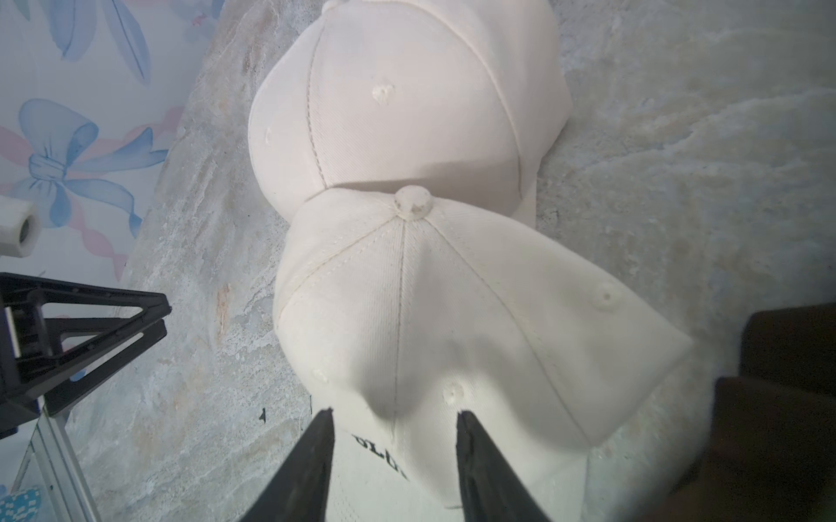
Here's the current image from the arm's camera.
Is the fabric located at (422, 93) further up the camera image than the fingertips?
Yes.
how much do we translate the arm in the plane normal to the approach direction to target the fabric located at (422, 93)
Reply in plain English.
The move is 0.008 m to the right and 0.091 m up.
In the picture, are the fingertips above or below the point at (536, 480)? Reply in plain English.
The fingertips appear above the point at (536, 480) in the picture.
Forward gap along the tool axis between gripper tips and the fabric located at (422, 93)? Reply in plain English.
0.070 m from the fingertips.
